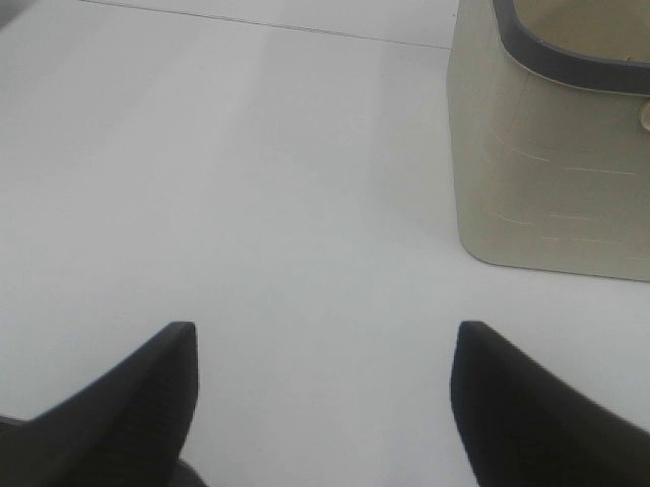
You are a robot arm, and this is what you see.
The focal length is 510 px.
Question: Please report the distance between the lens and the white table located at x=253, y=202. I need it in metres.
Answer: 0.480 m

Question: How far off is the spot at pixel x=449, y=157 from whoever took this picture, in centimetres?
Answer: 53.3 cm

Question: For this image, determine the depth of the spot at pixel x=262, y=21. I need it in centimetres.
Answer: 70.6 cm

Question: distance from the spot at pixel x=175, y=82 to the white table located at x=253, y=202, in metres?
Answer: 0.220 m

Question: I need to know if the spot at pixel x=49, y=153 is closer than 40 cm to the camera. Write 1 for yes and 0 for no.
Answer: 0

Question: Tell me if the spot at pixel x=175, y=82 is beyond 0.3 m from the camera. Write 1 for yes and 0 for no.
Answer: 1

